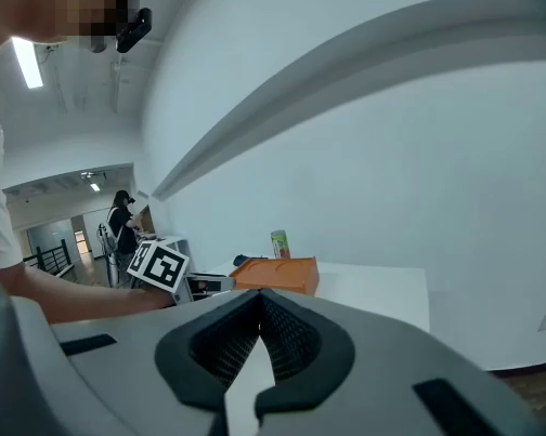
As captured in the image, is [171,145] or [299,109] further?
[171,145]

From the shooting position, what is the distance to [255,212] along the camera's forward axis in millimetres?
983

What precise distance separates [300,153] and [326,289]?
0.548 meters

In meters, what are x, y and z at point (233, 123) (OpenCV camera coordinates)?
(-0.217, -0.527, 0.813)

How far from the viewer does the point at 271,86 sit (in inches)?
21.18

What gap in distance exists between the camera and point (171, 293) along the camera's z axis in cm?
22.2

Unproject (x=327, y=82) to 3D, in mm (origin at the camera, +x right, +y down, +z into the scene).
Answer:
(224, -524, 510)

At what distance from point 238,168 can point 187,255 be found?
176.2 centimetres

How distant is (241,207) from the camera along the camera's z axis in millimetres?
1057

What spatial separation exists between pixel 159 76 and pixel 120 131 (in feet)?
5.236

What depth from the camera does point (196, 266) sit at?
2.018 meters

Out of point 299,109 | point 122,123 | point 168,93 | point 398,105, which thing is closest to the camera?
point 398,105

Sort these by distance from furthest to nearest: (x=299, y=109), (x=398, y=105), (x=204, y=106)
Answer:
(x=204, y=106), (x=299, y=109), (x=398, y=105)

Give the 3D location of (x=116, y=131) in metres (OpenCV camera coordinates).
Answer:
(-2.666, -1.462, 1.865)

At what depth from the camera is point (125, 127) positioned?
6.446ft

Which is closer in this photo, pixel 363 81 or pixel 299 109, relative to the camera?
pixel 363 81

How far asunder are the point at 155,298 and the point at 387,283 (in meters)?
0.524

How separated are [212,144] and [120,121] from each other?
265.3cm

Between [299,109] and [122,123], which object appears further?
[122,123]

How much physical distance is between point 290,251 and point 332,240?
25.4cm

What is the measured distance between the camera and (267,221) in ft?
3.074

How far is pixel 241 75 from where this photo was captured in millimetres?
558

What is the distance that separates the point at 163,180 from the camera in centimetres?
160.2
